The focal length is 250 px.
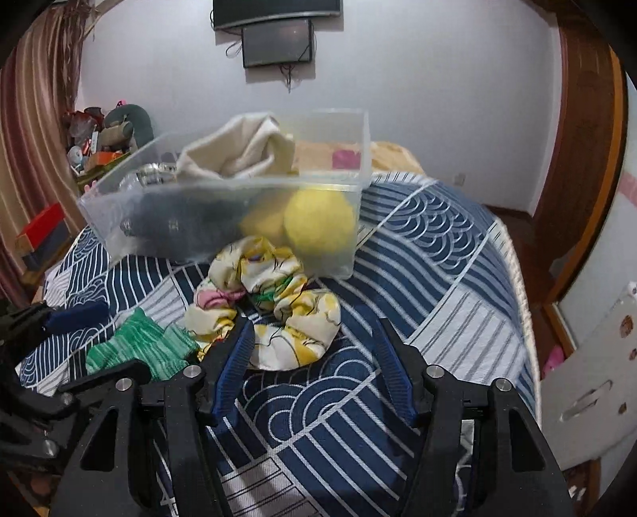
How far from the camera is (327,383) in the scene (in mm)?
118

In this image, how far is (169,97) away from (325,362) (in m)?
1.806

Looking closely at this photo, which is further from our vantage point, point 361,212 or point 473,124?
point 473,124

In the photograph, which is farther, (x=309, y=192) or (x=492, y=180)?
(x=492, y=180)

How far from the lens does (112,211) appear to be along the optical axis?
149mm

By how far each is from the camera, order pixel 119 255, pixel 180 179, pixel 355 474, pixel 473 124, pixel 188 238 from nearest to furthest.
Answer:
pixel 355 474, pixel 180 179, pixel 188 238, pixel 119 255, pixel 473 124

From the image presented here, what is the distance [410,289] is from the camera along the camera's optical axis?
0.145 metres

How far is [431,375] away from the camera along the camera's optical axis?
73mm

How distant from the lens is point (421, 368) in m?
0.078

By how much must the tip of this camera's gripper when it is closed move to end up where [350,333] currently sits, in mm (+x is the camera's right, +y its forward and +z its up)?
(21, 4, -2)

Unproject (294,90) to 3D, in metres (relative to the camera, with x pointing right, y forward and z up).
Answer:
(-0.101, 1.169, 1.010)

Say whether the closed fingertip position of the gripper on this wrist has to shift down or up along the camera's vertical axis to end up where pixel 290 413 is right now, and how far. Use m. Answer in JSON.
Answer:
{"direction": "down", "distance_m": 0.039}

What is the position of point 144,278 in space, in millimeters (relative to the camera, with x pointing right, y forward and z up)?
(-140, 173, -11)

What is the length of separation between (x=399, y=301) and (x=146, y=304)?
18.4 centimetres

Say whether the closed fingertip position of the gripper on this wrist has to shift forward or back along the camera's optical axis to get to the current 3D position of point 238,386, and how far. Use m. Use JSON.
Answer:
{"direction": "back", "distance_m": 0.042}

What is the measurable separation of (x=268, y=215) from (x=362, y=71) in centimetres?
145.0

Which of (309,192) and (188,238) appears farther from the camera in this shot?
(188,238)

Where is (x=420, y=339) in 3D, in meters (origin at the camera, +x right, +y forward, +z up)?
(0.062, 0.127, -0.042)

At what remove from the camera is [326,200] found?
0.376ft

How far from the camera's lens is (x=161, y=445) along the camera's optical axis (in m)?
0.093

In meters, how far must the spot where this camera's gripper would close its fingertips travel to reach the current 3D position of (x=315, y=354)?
0.015

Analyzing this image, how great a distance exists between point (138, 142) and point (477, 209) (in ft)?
5.867

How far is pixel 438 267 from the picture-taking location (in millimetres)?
151

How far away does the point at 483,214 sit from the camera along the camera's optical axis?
0.204m

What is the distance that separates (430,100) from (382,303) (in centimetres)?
156.0

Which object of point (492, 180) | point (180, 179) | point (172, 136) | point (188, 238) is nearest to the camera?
point (180, 179)
